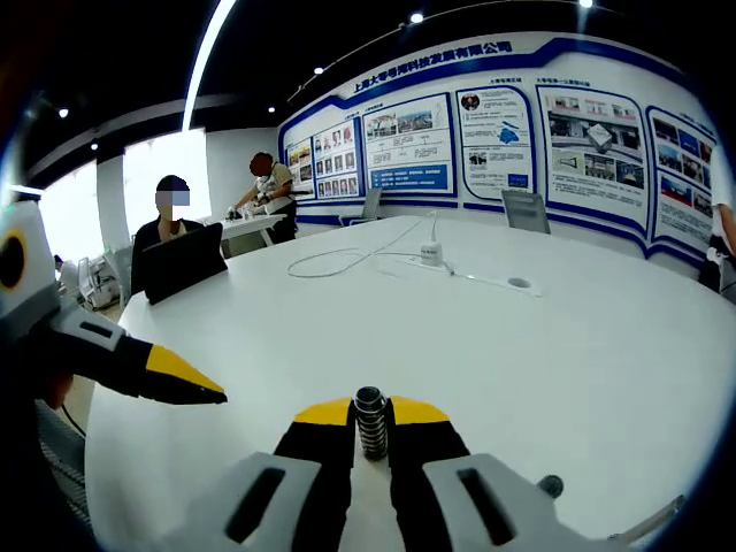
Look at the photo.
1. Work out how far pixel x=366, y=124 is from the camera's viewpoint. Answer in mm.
2475 mm
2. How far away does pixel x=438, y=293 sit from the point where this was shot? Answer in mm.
334 mm
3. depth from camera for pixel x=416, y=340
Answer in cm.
23.4 cm
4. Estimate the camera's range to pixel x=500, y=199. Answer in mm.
1787 mm
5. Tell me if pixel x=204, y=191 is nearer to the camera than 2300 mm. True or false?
false
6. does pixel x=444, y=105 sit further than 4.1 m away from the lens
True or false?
false
